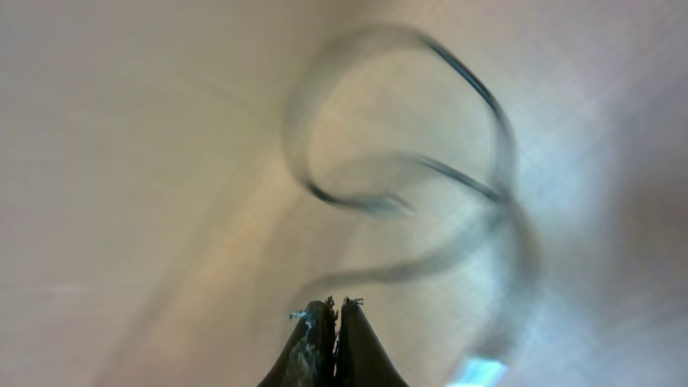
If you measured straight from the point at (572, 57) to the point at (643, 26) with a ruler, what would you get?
3.0 cm.
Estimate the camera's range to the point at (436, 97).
22.8 cm.
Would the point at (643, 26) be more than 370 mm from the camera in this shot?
Nope.
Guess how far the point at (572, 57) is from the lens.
18.6 cm.
